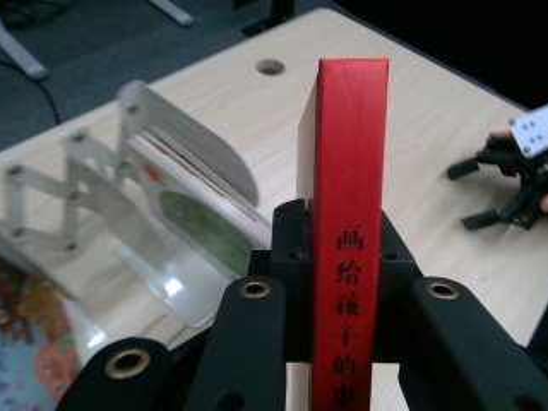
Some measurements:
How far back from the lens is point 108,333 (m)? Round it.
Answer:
About 0.36 meters from the camera.
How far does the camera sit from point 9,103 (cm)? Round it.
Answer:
The depth is 150 centimeters.
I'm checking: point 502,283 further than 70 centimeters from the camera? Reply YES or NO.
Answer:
NO.
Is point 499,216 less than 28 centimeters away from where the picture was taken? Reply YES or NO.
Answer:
NO.
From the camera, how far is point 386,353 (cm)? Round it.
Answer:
It's about 8 centimeters away.
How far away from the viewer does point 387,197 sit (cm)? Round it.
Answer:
About 48 centimeters from the camera.
